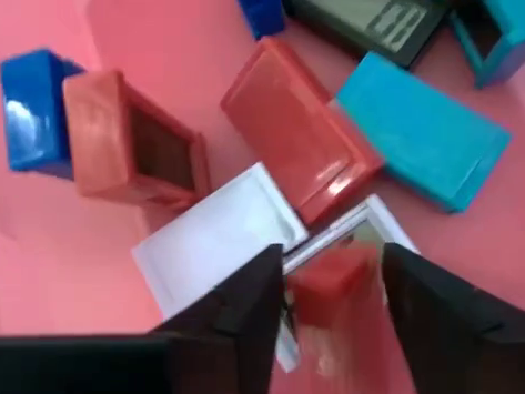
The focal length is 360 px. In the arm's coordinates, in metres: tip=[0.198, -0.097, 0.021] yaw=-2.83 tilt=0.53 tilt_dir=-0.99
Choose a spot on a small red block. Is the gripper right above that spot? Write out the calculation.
Small red block: pixel (327, 299)
Spot straight below the gripper: (338, 258)
Gap right in the image ≈ -0.002 m
Gap up in the image ≈ -0.011 m
Image right, in the arm's axes = (cos(yaw), sin(yaw)) = (cos(-2.83), sin(-2.83)) = (-0.952, -0.307)
Image up, in the arm's axes = (-sin(yaw), cos(yaw)) = (0.307, -0.952)
Move = gap right * image right + gap up * image up = -0.002 * (-0.952, -0.307) + (-0.011) * (0.307, -0.952) = (-0.001, 0.011) m
New position = tip + move = (0.198, -0.097) + (-0.001, 0.011) = (0.197, -0.086) m
Length of the move = sqrt((-0.001)^2 + 0.011^2) = 0.011 m
Lined up (within 0.02 m)? 0.011 < 0.02, so yes
